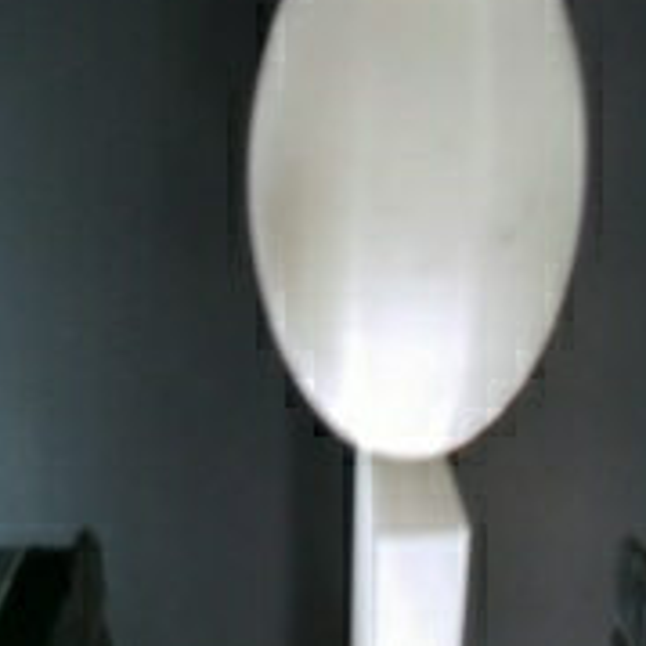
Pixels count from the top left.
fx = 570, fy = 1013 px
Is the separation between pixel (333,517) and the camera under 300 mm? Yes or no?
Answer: Yes
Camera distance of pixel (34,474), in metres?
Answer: 0.148 m
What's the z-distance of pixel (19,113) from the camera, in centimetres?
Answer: 12.8 cm
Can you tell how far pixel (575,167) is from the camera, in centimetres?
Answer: 8.9 cm
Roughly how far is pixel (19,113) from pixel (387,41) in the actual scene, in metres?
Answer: 0.089 m
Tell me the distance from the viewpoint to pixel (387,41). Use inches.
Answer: 3.3 in
